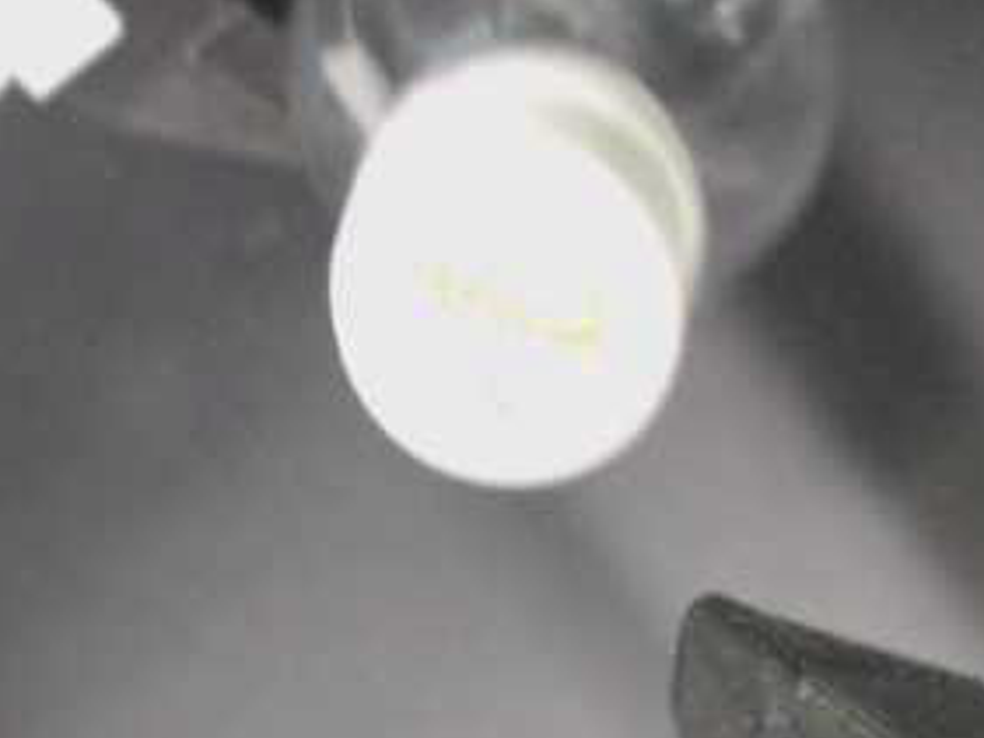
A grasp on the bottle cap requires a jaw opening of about 3.2 centimeters.
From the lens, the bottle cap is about 19.7 centimeters away.
